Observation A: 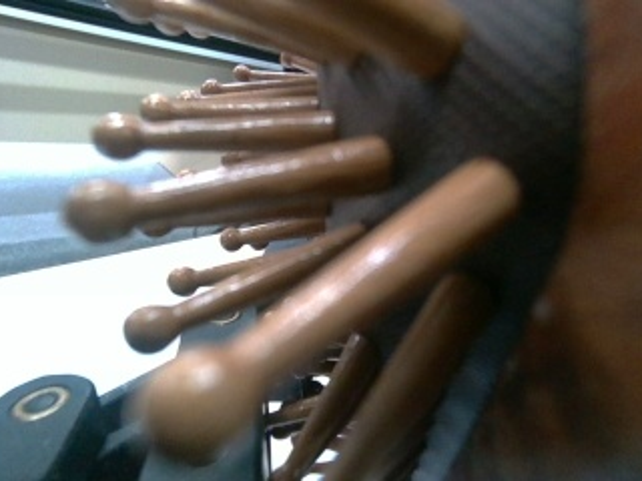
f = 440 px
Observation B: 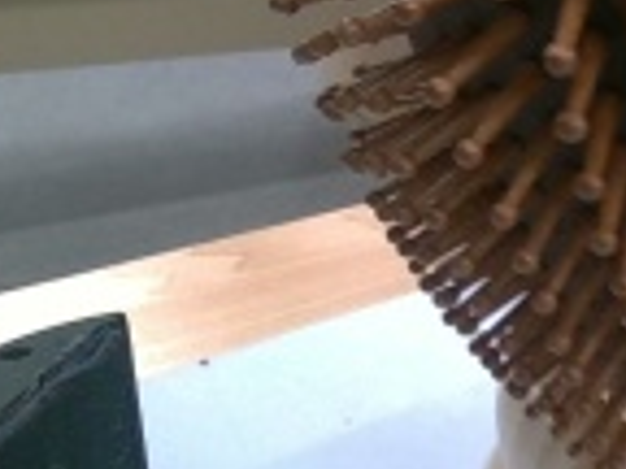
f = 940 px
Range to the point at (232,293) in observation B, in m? 0.41 m
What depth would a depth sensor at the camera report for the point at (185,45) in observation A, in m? 1.47 m
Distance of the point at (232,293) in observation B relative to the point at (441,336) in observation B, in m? 0.10 m
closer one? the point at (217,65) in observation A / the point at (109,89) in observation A the point at (109,89) in observation A
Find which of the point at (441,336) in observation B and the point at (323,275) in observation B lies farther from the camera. the point at (323,275) in observation B
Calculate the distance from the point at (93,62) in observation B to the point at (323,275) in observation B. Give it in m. 1.17 m
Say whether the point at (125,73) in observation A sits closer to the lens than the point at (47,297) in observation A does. no
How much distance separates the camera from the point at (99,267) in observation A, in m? 0.46 m
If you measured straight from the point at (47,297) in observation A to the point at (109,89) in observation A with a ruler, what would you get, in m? 1.23 m
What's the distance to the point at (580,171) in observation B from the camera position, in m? 0.09 m
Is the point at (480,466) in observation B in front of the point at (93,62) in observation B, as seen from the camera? yes
